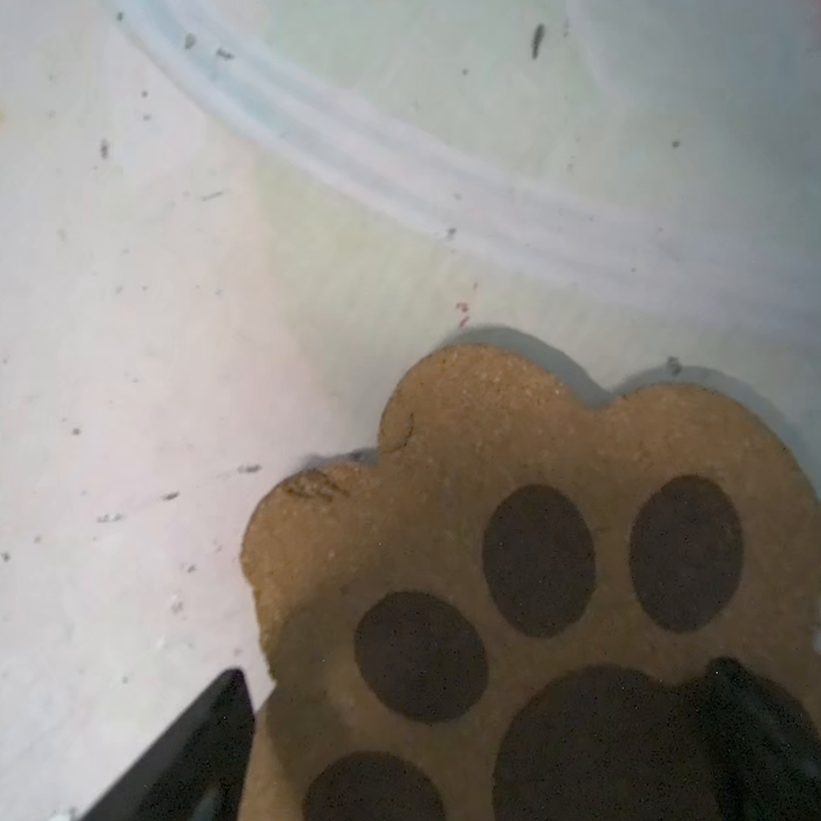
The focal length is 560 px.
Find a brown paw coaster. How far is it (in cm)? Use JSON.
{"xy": [498, 583], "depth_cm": 10.7}
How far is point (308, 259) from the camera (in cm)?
11.8
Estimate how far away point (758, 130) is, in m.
0.114
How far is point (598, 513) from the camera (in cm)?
10.7
